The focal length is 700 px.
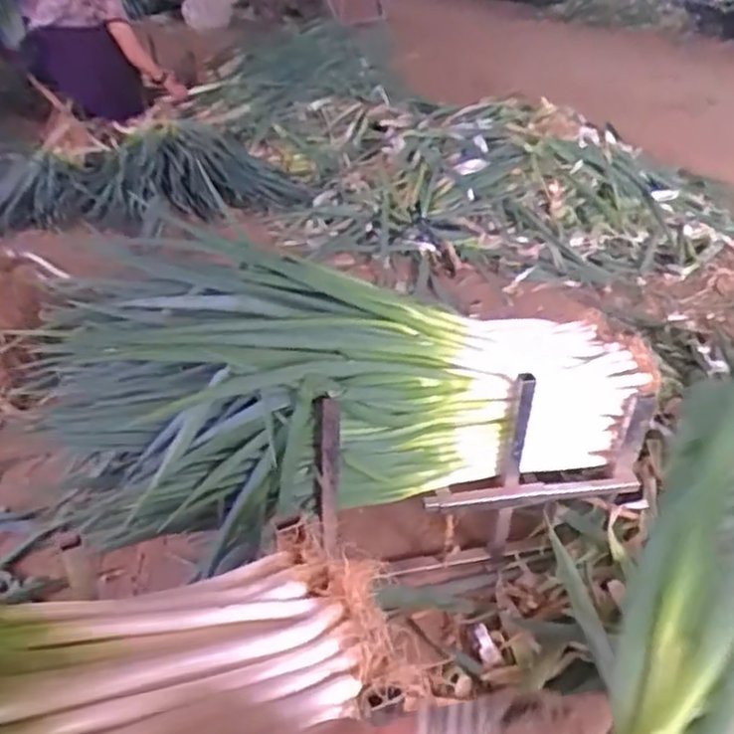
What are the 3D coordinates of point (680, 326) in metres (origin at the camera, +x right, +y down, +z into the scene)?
(0.879, -0.113, 1.956)

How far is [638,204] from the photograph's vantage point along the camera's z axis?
2.36 meters

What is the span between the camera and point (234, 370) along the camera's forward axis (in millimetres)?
851

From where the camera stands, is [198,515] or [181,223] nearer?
[198,515]

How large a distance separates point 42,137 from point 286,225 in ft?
2.62

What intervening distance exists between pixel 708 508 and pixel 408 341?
2.076 feet

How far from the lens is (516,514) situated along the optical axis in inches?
52.48

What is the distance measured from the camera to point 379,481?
3.509 ft

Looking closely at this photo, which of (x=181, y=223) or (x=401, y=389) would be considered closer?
(x=401, y=389)

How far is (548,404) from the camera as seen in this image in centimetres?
119.0

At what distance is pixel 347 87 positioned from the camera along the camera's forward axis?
2.49 metres

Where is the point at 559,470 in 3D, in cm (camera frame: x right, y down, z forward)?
(33.8, 18.3, 122.7)

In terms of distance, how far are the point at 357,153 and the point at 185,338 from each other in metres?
1.84

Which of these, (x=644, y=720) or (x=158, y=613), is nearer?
(x=644, y=720)

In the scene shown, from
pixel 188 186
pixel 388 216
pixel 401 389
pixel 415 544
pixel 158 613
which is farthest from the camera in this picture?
pixel 388 216

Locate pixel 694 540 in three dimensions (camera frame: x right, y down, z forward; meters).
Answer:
(0.197, 0.104, 0.419)

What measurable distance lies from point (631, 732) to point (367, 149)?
7.823 feet

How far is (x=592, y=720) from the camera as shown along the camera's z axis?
0.34 m

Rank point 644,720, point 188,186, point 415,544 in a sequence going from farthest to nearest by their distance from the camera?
point 188,186 > point 415,544 > point 644,720

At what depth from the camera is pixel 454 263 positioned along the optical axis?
2.23 m

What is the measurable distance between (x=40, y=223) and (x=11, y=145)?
0.32 metres

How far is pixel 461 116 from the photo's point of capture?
2.44 meters

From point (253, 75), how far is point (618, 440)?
2.04 meters
